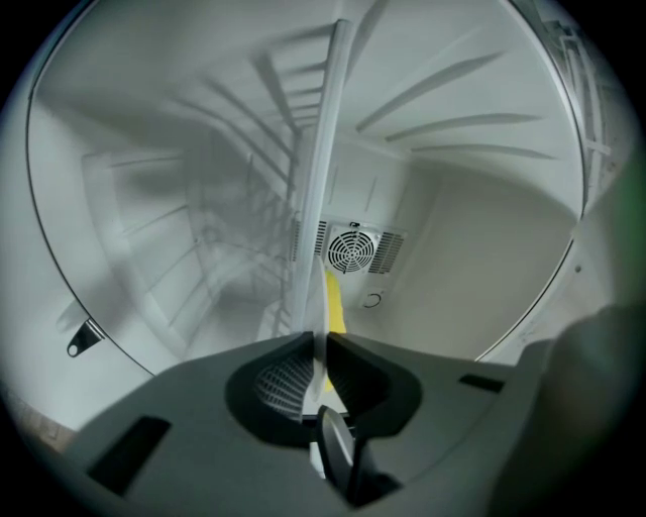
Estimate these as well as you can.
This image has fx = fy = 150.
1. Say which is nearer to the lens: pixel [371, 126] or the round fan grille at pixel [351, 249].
Pixel [371, 126].
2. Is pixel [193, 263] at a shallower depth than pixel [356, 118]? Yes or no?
No.
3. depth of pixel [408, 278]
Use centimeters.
Approximately 28.2 centimetres.
